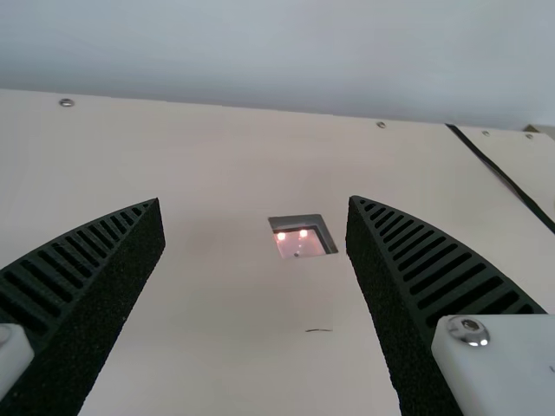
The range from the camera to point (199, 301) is 10.4 in.
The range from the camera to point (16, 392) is 2.4 in.
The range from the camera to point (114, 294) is 3.9 in.
